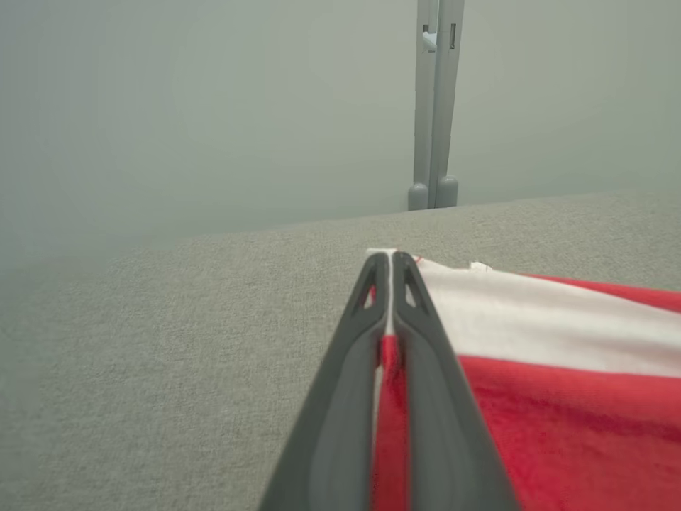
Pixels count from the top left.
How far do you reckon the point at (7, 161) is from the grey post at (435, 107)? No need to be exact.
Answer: ~697 mm
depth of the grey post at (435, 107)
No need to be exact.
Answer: ~565 mm
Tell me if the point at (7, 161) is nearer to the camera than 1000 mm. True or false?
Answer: True
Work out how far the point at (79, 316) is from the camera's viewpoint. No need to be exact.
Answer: ~274 mm
